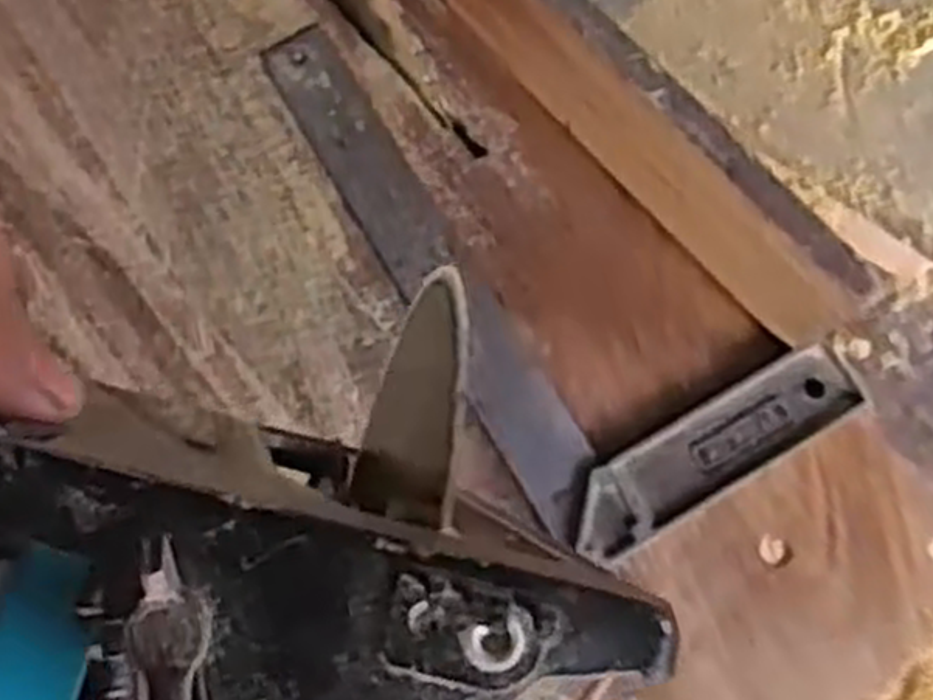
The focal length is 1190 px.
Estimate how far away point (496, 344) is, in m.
0.67
